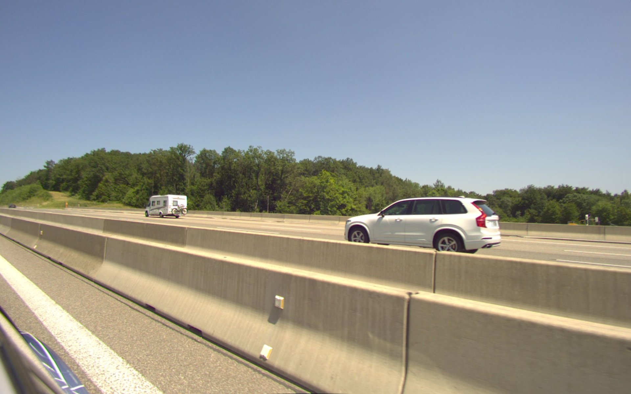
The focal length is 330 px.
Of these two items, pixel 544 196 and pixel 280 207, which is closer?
pixel 544 196

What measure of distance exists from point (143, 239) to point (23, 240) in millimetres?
5096

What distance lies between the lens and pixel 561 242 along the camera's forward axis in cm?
746

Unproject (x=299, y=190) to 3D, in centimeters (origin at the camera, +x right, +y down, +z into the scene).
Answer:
(-254, -111, 7724)

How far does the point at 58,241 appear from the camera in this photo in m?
8.26

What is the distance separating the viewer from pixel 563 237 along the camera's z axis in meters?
7.68

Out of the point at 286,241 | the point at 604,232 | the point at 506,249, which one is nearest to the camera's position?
the point at 604,232

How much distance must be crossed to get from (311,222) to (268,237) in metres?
15.8

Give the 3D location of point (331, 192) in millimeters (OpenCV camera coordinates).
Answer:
(4323, -606, 67934)

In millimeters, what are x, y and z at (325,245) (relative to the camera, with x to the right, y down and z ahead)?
(547, 1756, 11856)

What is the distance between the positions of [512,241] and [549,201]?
125 centimetres

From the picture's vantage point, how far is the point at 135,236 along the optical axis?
32.0ft

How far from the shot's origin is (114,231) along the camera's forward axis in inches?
432

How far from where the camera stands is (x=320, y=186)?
74996 mm

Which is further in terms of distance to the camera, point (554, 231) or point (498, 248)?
point (498, 248)

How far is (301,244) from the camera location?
40.7ft

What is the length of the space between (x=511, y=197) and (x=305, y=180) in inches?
2796

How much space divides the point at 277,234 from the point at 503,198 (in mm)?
11050

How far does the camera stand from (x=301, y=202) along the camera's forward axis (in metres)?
77.3

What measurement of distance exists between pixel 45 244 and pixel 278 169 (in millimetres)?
70966

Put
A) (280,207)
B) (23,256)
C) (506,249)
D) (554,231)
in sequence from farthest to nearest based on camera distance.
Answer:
(280,207) → (23,256) → (506,249) → (554,231)

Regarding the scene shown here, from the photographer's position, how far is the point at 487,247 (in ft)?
27.7

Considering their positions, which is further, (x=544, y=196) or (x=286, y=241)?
(x=286, y=241)
